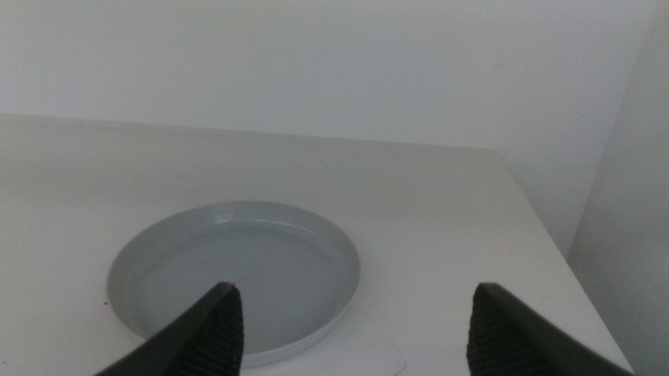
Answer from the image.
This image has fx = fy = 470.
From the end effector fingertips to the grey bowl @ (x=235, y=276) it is 11.1in.
